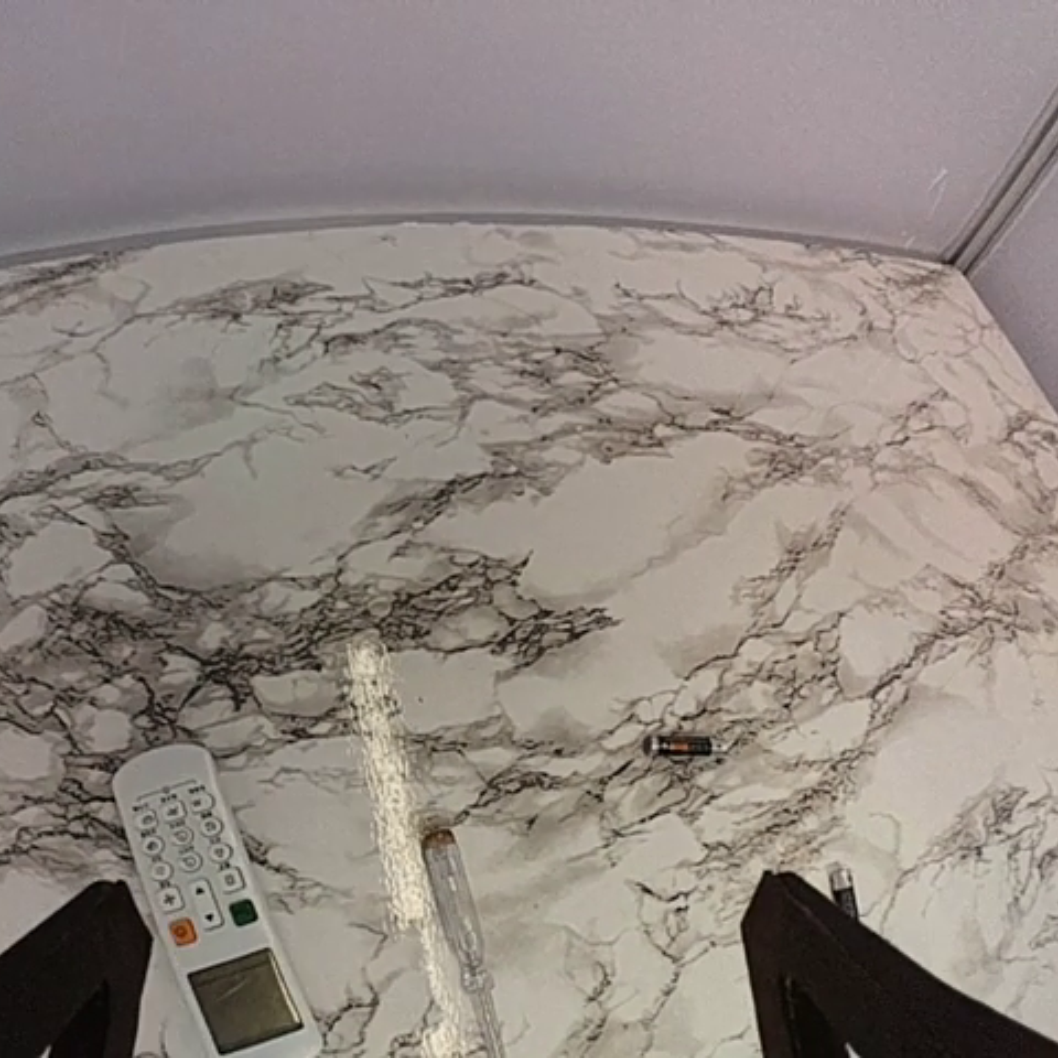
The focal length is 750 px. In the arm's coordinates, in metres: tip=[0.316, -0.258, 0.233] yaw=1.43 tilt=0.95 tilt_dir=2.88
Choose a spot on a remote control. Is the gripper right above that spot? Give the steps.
Remote control: at (219, 942)
Spot straight below the gripper: (362, 933)
Gap right in the picture ≈ -0.058 m
Gap up in the picture ≈ -0.006 m
Picture right, in the arm's axes = (cos(yaw), sin(yaw)) = (cos(1.43), sin(1.43)) = (0.140, 0.990)
Picture up, in the arm's axes = (-sin(yaw), cos(yaw)) = (-0.990, 0.140)
Move = gap right × picture right + gap up × picture up = -0.058 × (0.140, 0.990) + (-0.006) × (-0.990, 0.140) = (-0.002, -0.058) m
Target = tip + move = (0.316, -0.258) + (-0.002, -0.058) = (0.314, -0.316) m
Length of the move = √((-0.002)² + (-0.058)²) = 0.058 m
Lined up (within 0.02 m)? 0.058 ≥ 0.02, so no
